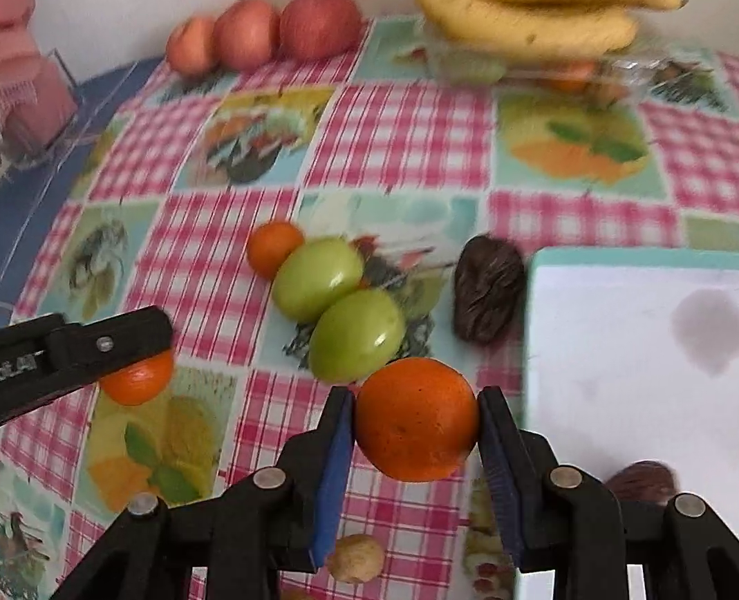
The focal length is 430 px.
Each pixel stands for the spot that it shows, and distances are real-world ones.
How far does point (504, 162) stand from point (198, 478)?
26.4 cm

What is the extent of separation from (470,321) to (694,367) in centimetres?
12.6

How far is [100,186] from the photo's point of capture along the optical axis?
0.346 m

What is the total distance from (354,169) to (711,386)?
254mm

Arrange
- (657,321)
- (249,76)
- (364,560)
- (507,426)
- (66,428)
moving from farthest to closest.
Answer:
(249,76) → (66,428) → (657,321) → (364,560) → (507,426)

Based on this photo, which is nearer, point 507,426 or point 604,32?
point 507,426

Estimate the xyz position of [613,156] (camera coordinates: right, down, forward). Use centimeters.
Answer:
(16.1, -9.6, 23.7)

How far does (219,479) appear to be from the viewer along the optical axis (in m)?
0.206

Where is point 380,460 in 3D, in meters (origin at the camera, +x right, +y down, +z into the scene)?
(0.002, 0.043, 0.109)

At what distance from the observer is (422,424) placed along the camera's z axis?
10.2 centimetres

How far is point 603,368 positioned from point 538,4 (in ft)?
0.871

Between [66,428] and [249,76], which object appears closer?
[66,428]

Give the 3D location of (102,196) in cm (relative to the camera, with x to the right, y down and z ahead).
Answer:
(-25.6, -9.5, 33.7)

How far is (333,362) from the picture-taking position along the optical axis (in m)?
0.195

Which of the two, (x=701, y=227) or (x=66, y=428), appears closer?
(x=701, y=227)

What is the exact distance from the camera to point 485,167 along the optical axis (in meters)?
0.251

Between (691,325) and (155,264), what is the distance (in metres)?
0.348

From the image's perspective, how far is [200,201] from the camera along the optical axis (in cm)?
29.8

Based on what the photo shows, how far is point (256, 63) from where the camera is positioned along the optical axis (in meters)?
0.367

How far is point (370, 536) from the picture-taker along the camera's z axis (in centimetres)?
17.1

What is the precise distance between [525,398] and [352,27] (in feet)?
1.144

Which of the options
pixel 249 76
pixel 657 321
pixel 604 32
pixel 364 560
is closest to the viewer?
pixel 364 560

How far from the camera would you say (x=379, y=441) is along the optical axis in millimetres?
106
